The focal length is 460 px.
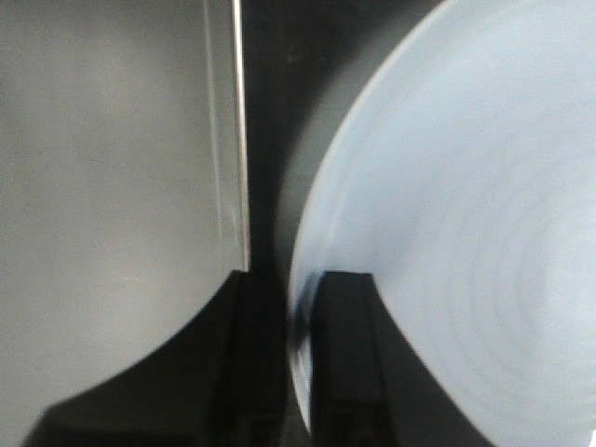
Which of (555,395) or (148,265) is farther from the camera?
(148,265)

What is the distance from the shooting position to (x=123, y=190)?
833 millimetres

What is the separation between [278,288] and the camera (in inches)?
4.20

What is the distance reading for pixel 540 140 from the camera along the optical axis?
4.84 inches

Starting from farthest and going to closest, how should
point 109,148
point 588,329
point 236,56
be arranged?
point 109,148 → point 588,329 → point 236,56

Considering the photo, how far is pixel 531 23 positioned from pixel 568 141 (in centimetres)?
3.3

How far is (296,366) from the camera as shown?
0.380ft

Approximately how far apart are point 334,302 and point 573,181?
3.11 inches

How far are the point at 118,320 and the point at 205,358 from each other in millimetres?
855

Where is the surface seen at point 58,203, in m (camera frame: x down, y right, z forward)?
(0.001, -0.416, 0.842)

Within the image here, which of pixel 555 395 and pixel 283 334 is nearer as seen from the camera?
pixel 283 334

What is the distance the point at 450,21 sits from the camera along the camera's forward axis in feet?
0.372

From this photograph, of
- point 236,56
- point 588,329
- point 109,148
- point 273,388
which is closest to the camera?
point 273,388

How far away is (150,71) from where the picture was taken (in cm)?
82.3

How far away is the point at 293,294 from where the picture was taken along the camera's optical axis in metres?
0.114

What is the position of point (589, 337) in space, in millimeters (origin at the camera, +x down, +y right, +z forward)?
(40, 89, 136)

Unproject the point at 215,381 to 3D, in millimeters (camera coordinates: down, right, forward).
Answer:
(26, -10, 67)

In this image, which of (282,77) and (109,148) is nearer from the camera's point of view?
(282,77)

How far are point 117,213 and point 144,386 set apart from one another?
0.845m

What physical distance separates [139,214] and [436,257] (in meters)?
0.777

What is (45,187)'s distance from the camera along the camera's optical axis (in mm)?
838

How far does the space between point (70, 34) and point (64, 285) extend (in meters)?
0.455

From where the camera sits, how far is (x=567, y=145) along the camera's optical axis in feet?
0.407
